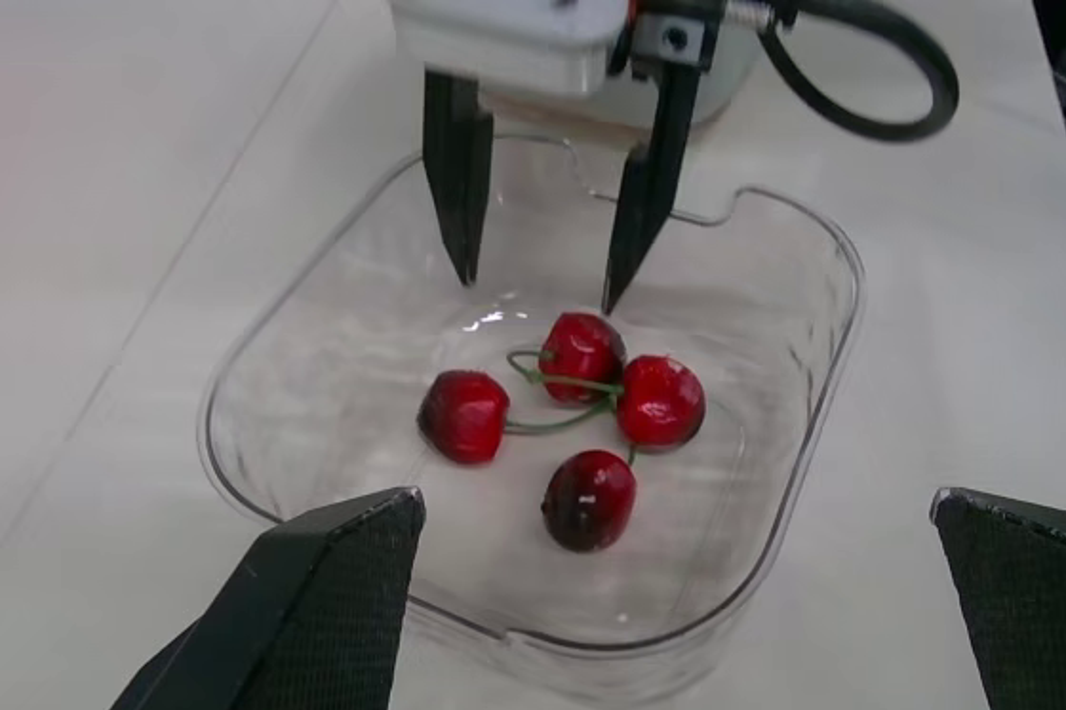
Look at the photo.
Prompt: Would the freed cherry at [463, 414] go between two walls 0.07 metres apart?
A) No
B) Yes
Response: B) Yes

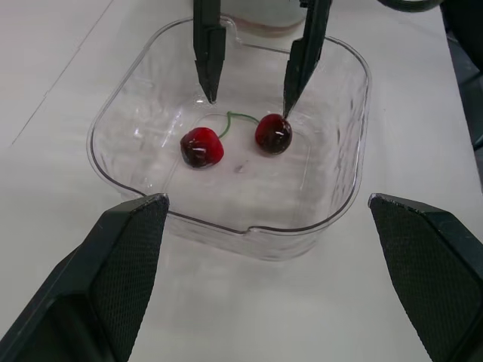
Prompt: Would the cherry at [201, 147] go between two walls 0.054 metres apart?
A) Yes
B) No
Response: A) Yes

